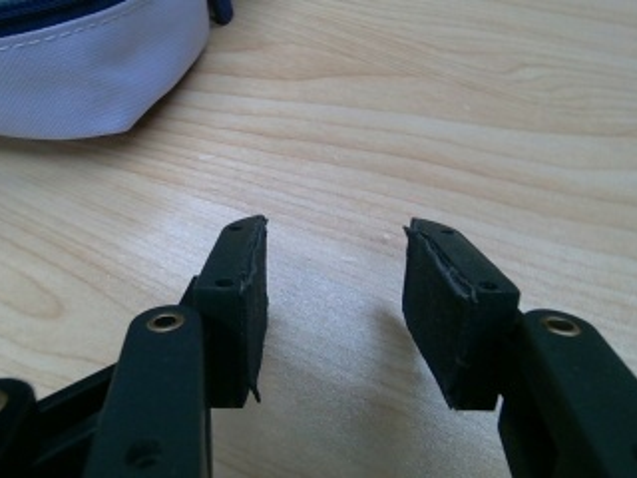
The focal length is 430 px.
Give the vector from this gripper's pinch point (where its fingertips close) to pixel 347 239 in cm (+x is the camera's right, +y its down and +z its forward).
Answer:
(0.4, -0.6, 1.5)

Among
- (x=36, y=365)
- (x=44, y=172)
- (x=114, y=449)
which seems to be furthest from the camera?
(x=44, y=172)

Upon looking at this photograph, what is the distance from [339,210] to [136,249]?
0.06m

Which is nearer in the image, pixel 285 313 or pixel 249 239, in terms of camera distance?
pixel 249 239

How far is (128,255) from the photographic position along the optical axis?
0.12 meters

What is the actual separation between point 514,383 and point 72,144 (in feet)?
0.48

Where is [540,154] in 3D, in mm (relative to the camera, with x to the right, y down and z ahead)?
(75, -29, 150)

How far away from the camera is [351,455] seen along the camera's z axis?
0.317ft

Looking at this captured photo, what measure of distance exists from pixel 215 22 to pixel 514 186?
0.14 meters

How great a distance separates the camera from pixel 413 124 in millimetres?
155

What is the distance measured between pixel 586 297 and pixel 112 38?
148 mm

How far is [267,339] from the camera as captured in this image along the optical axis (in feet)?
0.36

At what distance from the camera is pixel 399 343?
11.1cm

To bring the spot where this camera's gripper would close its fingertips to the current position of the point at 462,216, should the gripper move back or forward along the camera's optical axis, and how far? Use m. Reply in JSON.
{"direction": "forward", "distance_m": 0.021}

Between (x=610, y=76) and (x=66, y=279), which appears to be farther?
(x=610, y=76)

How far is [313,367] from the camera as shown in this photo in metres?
0.11

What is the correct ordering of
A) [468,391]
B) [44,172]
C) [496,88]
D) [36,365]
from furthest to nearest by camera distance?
[496,88]
[44,172]
[36,365]
[468,391]

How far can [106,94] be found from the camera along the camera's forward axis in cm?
12.2

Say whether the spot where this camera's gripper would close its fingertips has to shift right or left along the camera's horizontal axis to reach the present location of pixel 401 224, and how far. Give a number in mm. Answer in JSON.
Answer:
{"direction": "right", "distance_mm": 20}

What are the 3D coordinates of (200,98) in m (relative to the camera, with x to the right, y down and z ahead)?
(-0.044, -0.052, 0.158)

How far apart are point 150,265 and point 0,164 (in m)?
0.07

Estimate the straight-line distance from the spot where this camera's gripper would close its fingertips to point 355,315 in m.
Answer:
0.01

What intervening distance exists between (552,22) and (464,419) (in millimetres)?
180

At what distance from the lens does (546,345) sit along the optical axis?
0.06 meters

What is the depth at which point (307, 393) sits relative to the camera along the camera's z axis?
0.10 m

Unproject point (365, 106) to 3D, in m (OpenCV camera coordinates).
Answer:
(0.017, -0.048, 0.159)
